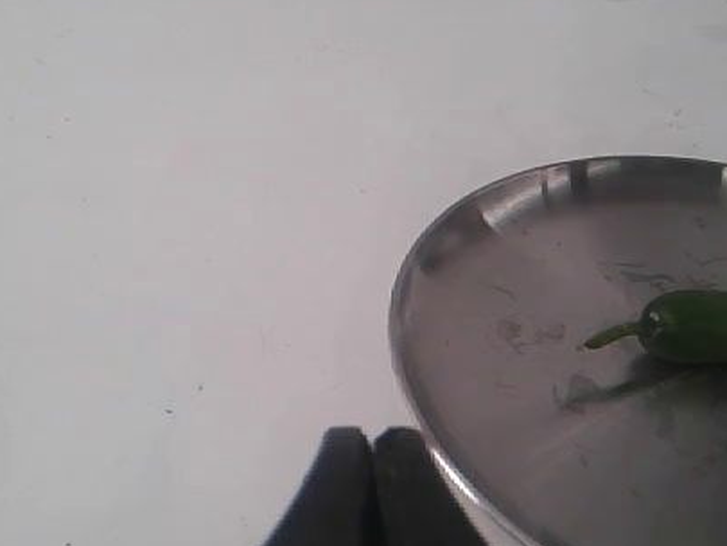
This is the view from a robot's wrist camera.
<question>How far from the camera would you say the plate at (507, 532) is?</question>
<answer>281 millimeters</answer>
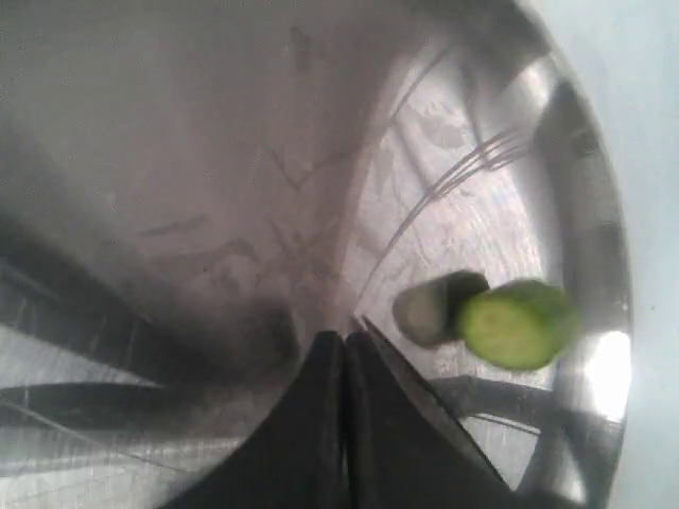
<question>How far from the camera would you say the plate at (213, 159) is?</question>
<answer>130 millimeters</answer>
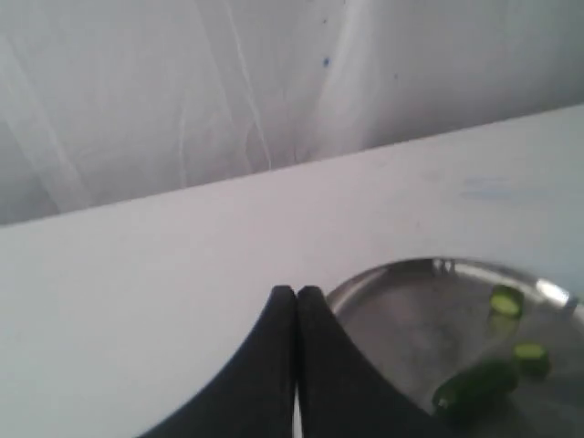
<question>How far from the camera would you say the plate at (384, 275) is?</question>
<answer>464 millimeters</answer>
